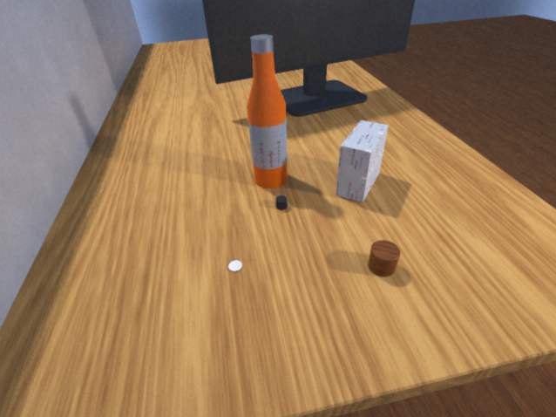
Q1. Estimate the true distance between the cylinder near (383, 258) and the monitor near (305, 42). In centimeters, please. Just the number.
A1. 58.8

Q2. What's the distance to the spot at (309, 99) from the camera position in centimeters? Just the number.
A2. 83.8

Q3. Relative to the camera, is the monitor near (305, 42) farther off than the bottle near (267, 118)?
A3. yes

